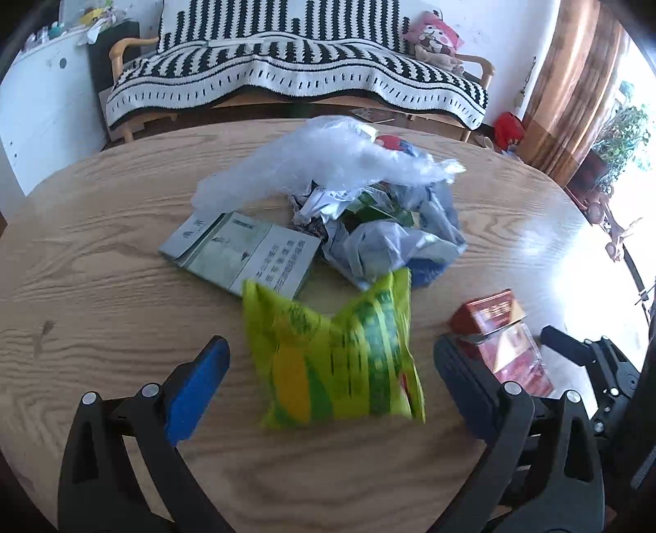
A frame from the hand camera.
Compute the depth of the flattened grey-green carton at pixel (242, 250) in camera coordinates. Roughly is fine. 15 cm.
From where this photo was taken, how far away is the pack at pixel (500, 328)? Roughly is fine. 13 cm.
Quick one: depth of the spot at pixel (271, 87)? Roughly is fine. 69 cm.
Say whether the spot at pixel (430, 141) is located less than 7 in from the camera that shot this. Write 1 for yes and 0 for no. 0
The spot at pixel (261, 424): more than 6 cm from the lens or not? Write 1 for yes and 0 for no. 1
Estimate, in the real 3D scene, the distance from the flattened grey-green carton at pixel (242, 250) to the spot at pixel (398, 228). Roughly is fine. 9 cm.
